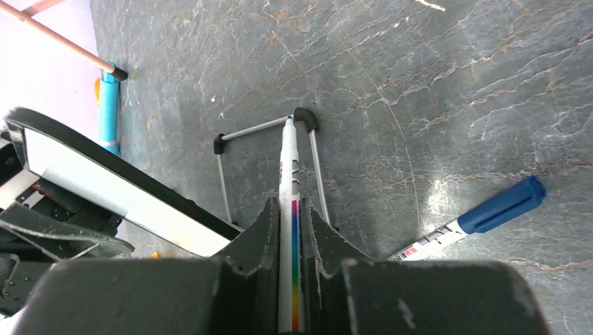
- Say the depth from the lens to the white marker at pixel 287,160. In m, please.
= 0.157
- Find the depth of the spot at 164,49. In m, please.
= 0.422
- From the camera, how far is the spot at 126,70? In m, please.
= 0.556
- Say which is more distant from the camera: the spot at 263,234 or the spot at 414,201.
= spot at 414,201
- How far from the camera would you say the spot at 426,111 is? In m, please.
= 0.176
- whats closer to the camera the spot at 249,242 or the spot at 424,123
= spot at 249,242
